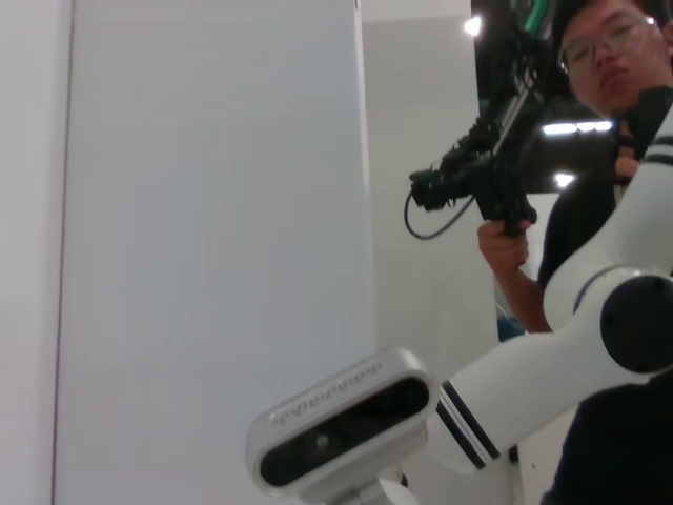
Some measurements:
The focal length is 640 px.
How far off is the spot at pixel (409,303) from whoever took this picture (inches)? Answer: 72.5 in
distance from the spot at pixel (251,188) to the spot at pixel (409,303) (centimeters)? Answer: 110.0 cm
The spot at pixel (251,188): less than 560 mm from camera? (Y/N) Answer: N
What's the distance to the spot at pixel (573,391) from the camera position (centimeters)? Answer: 51.6 cm
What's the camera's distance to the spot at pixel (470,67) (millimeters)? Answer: 1949 mm
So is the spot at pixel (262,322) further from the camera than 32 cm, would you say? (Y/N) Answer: Y
